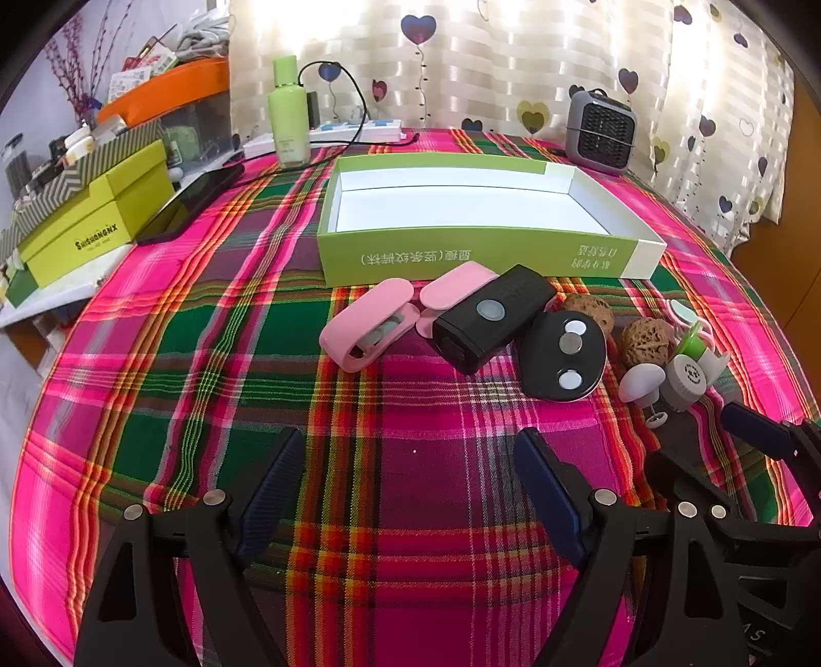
Q1. Determine the vector, in cm, from the camera's origin to the grey button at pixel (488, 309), with components along x right, y down, z forward.
A1. (3.4, -1.8, 13.6)

Q2. Where in 3D space is the power strip, relative to the camera? Use the camera axes x right, y down, z forward and give the answer in cm.
A2. (-5.2, -31.9, 38.1)

Q3. Please provide the camera-relative position of the pink clip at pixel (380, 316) as an (x, y, z) triple in cm, using the convention x right, y down, z forward.
A3. (-1.3, -1.4, 13.1)

